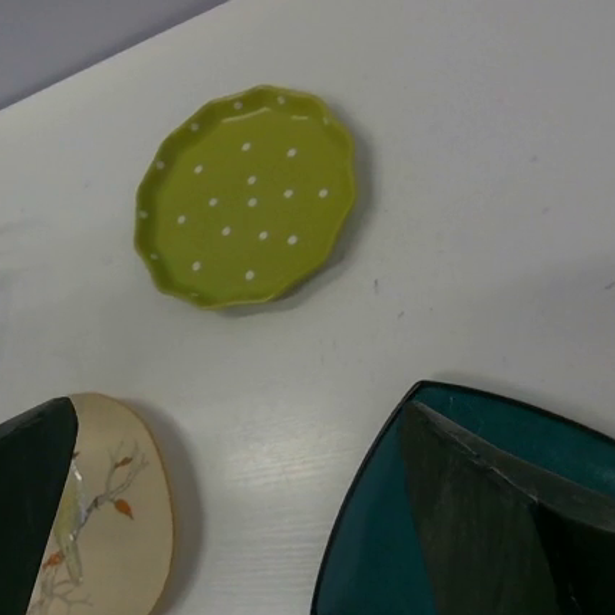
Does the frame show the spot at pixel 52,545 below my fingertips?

yes

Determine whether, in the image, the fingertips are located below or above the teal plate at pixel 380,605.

above

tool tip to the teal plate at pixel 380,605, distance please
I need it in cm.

24.8 cm

